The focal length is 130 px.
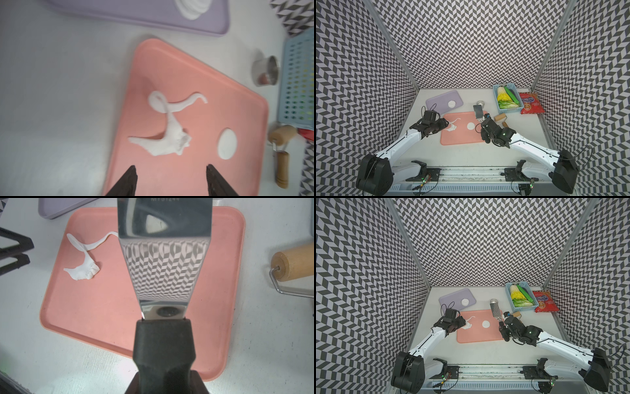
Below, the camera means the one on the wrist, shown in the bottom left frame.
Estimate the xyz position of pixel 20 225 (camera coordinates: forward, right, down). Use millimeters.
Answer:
(381, -391, -188)

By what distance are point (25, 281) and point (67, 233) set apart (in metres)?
0.161

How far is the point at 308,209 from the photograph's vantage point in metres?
0.208

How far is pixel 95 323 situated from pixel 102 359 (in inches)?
2.55

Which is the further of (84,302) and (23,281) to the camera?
(23,281)

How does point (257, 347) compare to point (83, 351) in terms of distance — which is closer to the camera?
point (257, 347)

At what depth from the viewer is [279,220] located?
0.212 meters

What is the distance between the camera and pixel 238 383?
0.609ft

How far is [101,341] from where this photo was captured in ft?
0.817

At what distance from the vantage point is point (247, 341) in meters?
0.192

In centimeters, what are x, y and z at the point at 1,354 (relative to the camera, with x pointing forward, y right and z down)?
(30.9, -37.0, 13.0)

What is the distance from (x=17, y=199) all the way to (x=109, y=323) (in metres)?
0.500

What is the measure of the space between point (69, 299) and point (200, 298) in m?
0.266

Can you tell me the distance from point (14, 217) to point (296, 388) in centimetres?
72.4

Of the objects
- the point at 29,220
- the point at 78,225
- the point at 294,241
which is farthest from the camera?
the point at 29,220

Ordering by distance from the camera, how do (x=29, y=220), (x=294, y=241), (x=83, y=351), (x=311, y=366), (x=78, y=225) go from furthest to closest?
(x=29, y=220)
(x=78, y=225)
(x=83, y=351)
(x=294, y=241)
(x=311, y=366)

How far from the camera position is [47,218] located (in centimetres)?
34.8

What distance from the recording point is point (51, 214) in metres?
0.342

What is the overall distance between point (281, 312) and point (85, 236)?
0.387 metres

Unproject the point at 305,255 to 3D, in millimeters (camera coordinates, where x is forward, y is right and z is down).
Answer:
(167, 183, -47)

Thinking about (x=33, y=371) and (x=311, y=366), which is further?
(x=33, y=371)

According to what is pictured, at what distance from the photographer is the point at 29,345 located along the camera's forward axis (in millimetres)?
294

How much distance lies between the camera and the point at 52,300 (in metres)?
0.298
